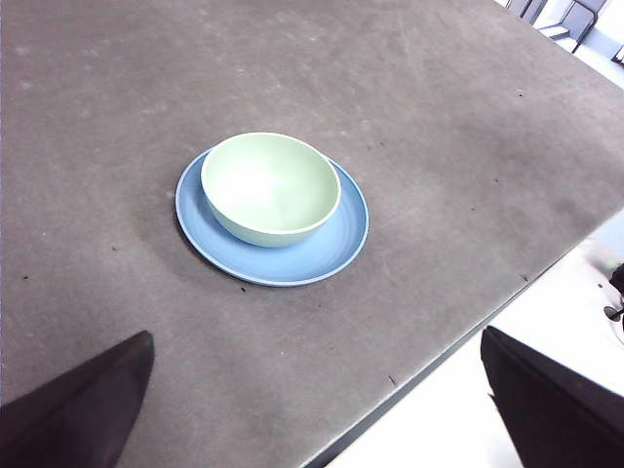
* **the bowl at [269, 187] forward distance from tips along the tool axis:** 381 mm
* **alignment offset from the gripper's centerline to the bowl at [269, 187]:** left 57 mm / down 54 mm
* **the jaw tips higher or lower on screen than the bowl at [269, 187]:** lower
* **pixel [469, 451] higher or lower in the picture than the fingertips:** lower
